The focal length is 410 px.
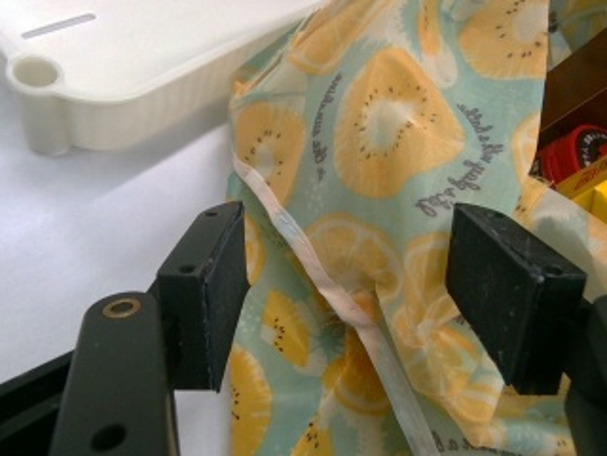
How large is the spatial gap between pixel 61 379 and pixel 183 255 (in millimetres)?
28

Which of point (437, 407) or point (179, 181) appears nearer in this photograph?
point (437, 407)

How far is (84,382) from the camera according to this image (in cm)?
5.4

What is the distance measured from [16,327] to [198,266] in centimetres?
10.0

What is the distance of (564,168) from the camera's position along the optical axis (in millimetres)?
179

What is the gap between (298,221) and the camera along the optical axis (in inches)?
5.57

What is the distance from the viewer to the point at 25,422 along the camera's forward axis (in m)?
0.058

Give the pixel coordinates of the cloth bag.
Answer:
(380, 143)

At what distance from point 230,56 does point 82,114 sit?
0.066 metres

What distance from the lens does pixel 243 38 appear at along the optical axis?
181 millimetres

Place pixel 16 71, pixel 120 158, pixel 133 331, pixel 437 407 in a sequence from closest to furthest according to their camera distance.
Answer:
pixel 133 331 < pixel 437 407 < pixel 16 71 < pixel 120 158

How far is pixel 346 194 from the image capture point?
131 mm

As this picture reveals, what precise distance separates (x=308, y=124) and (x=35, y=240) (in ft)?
0.353

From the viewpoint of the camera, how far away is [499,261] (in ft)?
0.250

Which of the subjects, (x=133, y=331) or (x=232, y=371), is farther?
(x=232, y=371)

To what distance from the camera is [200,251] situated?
0.081 meters

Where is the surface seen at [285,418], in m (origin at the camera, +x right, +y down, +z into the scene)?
(-0.006, 0.065, 0.140)

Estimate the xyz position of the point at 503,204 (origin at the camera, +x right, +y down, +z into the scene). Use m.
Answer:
(0.047, -0.006, 0.096)
